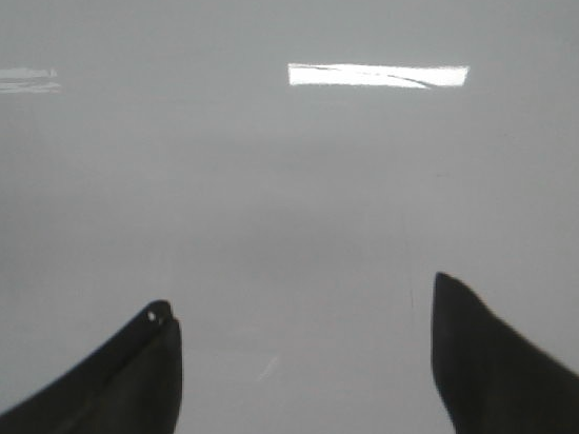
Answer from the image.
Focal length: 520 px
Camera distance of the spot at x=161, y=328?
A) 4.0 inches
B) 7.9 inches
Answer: A
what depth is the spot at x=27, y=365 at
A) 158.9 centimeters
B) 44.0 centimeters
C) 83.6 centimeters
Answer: B
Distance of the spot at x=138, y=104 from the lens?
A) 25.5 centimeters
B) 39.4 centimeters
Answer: B
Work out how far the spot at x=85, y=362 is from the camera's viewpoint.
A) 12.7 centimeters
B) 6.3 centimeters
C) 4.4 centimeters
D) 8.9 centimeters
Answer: D
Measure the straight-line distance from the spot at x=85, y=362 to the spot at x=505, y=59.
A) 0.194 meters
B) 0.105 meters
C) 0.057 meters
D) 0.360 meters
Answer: D
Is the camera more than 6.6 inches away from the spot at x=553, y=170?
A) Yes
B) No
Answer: A
